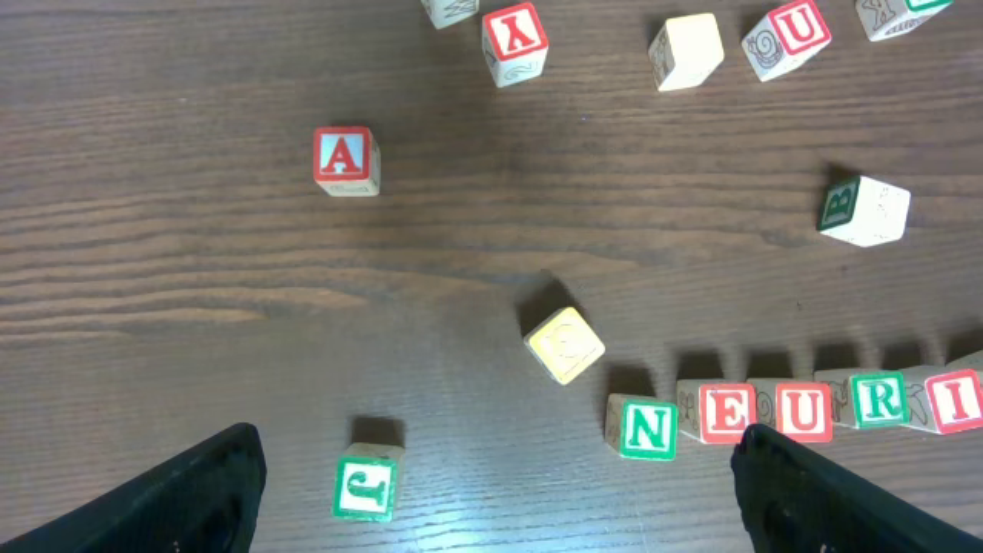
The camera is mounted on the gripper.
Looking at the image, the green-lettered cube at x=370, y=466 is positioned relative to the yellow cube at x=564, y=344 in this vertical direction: down.
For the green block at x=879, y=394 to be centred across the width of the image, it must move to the left.
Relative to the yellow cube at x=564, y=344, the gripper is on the left.
